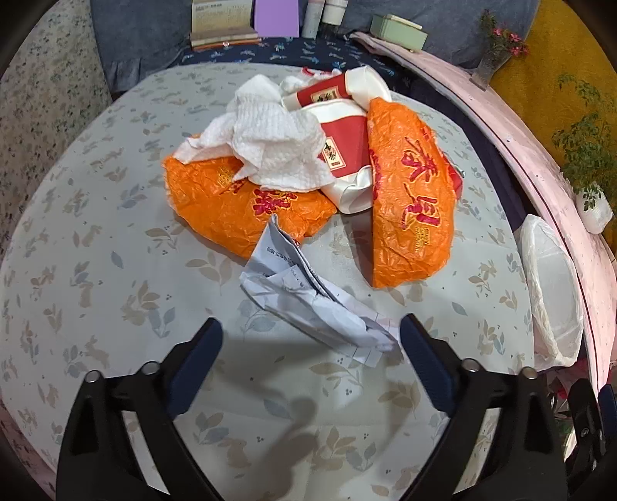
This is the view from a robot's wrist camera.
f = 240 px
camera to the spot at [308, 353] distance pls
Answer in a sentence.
The camera is separated from the spot at [308, 353] by 0.140 metres.
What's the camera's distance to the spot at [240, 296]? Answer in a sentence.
The depth of the spot at [240, 296] is 0.150 metres.
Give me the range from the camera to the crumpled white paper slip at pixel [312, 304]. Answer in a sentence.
The camera is separated from the crumpled white paper slip at pixel [312, 304] by 0.107 metres.
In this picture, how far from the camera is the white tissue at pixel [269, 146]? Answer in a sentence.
The depth of the white tissue at pixel [269, 146] is 0.138 metres.
